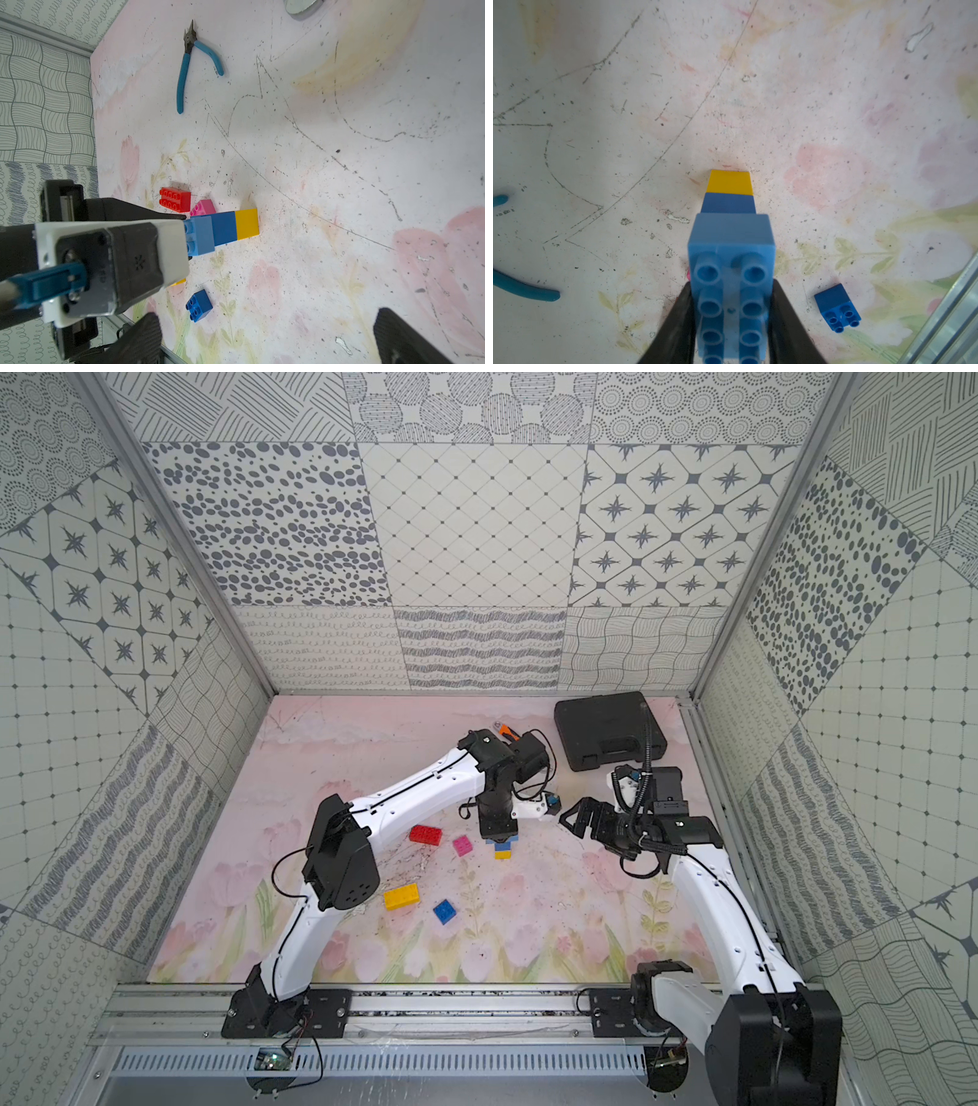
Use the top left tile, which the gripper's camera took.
In 3D, how far are the fingertips from the blue-handled pliers at pixel 184,70?

38.4 cm

